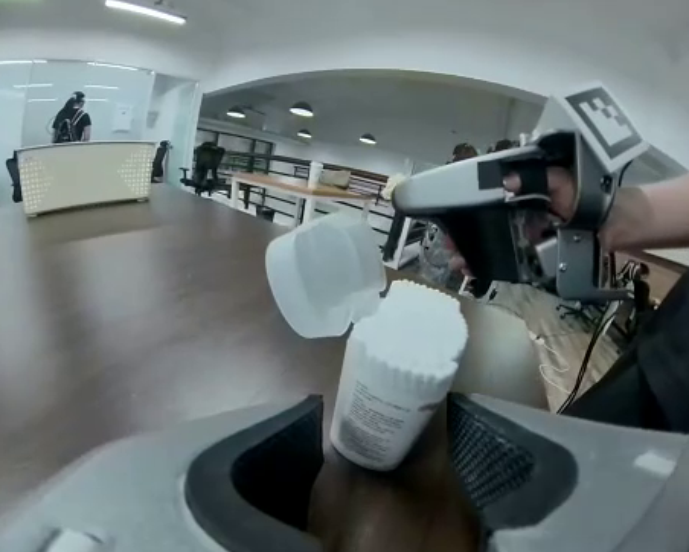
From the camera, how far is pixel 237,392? 12.4 centimetres
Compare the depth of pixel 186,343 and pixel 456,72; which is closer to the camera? pixel 186,343
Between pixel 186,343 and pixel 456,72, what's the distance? 266.1 centimetres
